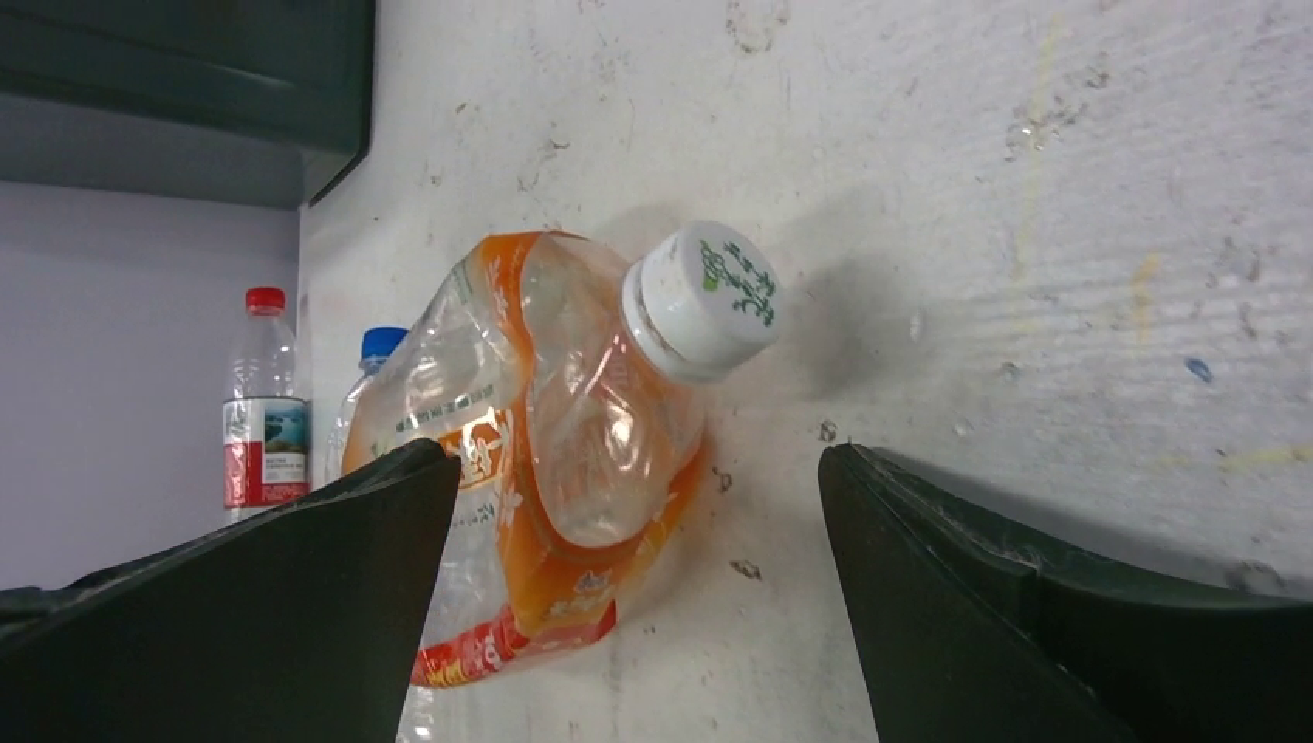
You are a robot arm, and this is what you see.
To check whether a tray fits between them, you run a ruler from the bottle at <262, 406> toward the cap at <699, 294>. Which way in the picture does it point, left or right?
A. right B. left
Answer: A
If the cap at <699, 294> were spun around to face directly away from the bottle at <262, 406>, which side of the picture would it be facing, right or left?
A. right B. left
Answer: A
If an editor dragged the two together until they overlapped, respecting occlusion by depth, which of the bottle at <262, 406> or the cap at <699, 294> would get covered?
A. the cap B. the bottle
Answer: B
